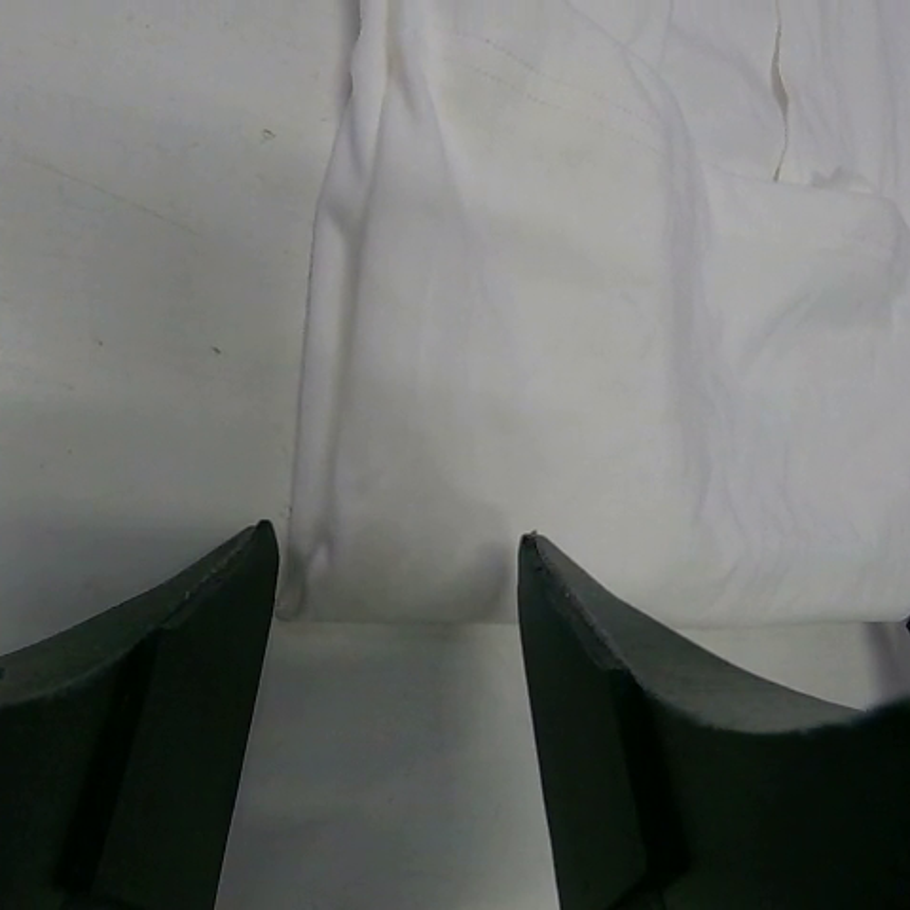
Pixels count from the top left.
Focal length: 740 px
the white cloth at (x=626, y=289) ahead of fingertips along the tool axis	7cm.
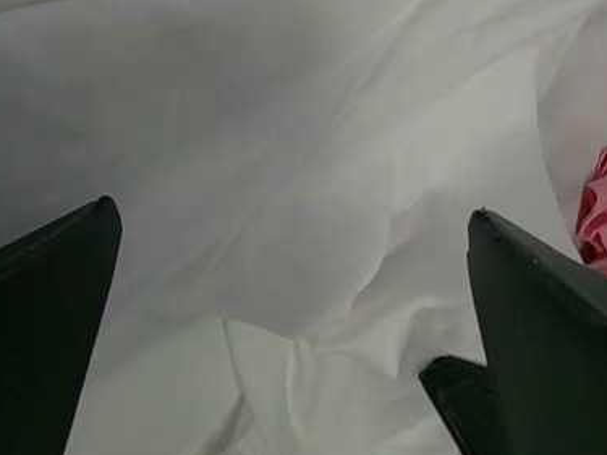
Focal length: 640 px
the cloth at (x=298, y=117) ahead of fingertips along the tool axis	6cm.
